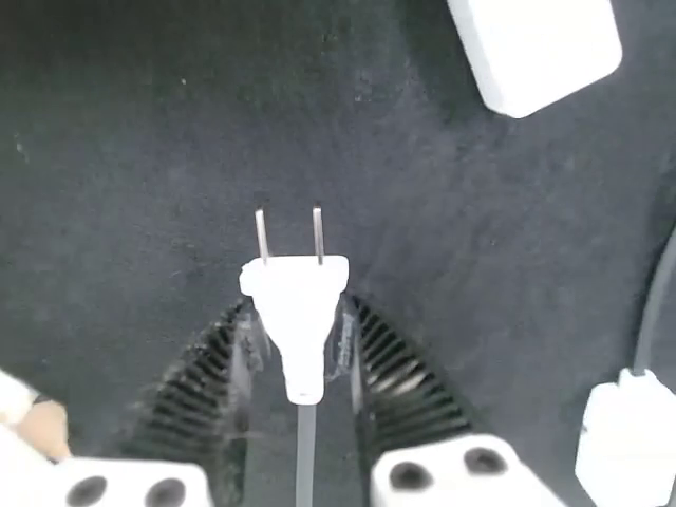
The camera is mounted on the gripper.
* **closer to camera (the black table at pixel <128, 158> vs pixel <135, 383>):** the black table at pixel <128, 158>
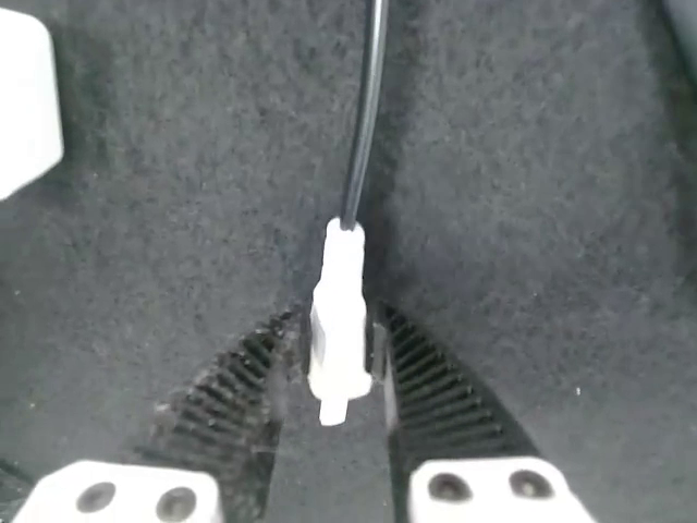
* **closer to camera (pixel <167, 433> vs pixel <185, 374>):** pixel <167, 433>
